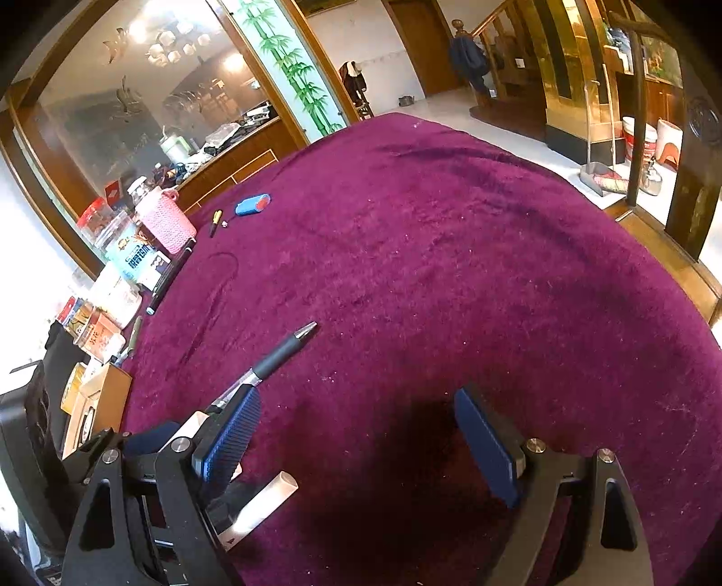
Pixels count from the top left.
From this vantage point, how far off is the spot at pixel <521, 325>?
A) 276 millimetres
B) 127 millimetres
B)
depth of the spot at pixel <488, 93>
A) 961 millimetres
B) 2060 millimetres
B)
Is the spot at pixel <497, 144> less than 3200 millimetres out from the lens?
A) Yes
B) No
A)
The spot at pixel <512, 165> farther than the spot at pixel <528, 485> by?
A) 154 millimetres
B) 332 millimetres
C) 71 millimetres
A)
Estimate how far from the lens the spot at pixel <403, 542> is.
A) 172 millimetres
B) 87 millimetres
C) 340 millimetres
B)
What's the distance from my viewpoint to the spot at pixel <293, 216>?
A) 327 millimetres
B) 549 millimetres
A)
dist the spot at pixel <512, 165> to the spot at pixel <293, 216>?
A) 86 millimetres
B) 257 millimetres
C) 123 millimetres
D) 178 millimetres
B)
